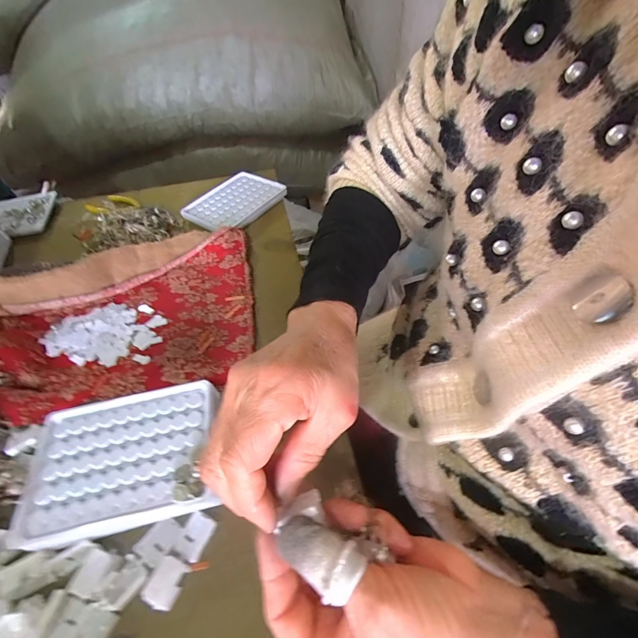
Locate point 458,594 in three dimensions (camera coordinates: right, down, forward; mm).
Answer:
(66, 131, 165)

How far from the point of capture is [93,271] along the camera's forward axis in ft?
1.171

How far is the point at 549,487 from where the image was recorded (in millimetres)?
191

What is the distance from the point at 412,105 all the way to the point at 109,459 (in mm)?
345

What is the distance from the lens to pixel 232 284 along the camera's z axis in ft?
1.286

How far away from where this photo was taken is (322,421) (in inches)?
7.31

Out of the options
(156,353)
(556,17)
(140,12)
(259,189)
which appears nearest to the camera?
(556,17)

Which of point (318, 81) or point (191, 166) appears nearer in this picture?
point (318, 81)

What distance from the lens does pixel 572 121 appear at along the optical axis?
0.152 metres

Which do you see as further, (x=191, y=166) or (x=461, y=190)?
(x=191, y=166)

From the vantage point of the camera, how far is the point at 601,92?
0.143m

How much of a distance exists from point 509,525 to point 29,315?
0.467m

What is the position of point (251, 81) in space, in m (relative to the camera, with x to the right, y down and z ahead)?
(-0.214, -0.751, 1.062)

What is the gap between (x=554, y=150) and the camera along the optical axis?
158 mm

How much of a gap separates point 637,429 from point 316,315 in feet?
0.521

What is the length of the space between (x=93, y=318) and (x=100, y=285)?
39mm

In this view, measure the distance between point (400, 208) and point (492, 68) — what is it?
0.485ft

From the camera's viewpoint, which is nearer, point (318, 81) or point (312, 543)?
point (312, 543)

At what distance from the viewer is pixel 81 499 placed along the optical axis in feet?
0.771

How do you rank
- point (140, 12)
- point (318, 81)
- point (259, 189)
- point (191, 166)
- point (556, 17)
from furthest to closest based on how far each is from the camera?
point (191, 166) > point (318, 81) > point (140, 12) > point (259, 189) > point (556, 17)

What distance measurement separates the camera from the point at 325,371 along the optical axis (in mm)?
182

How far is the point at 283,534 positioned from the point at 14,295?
0.343m

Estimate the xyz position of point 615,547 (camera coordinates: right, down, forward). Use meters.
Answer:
(0.148, 0.114, 0.174)
